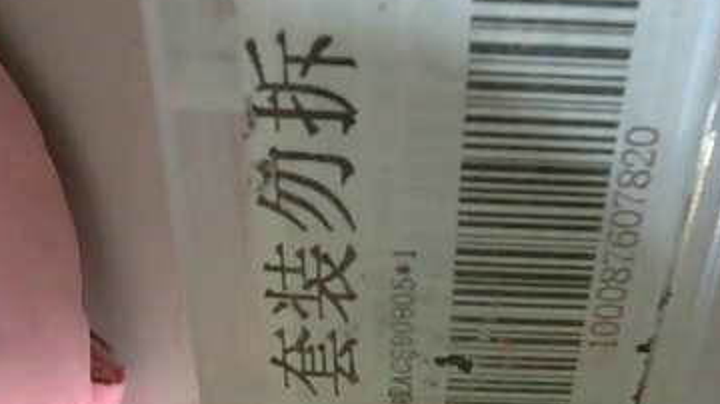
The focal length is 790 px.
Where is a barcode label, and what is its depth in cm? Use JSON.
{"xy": [553, 39], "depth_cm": 5.1}
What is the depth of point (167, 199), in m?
0.176
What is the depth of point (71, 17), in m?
0.172
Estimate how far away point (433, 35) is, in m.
0.051
